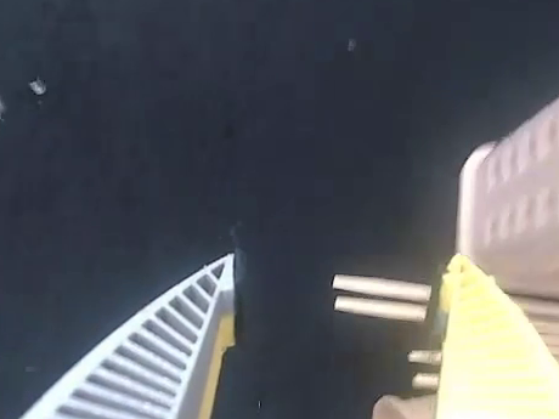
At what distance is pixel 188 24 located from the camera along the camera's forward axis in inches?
11.55

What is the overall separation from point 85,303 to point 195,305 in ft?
0.502

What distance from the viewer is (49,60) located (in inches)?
11.20

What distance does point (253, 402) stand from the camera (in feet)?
0.791

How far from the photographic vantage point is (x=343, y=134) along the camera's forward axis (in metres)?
0.280

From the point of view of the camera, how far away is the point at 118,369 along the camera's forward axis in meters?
0.094

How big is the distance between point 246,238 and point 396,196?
0.253 feet

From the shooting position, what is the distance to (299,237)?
0.263 meters

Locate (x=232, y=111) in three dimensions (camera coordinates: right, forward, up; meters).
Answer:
(-0.024, 0.282, 0.050)

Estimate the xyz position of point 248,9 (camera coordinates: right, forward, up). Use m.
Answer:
(-0.017, 0.298, 0.109)

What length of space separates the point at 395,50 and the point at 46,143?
0.608 feet

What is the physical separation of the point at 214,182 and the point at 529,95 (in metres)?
0.174

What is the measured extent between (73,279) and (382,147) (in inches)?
6.28

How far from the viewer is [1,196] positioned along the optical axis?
267 millimetres

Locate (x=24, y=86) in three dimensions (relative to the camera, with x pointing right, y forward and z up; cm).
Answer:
(-12.7, 28.1, 6.1)

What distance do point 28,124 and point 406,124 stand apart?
189mm

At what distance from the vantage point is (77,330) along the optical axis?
24.6 centimetres

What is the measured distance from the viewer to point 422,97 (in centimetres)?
28.8
